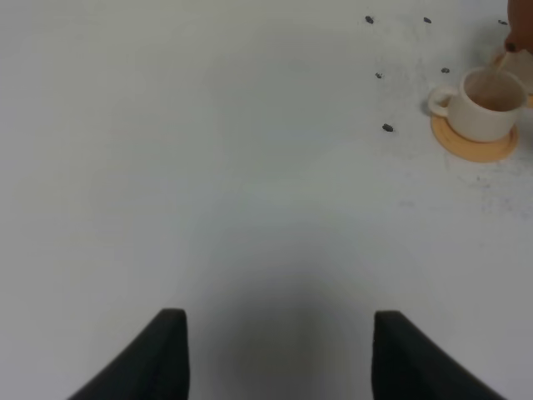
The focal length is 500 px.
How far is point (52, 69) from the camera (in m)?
0.447
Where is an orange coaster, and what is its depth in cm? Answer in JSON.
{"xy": [475, 144], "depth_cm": 42.6}
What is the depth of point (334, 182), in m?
0.404
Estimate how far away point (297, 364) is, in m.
0.327
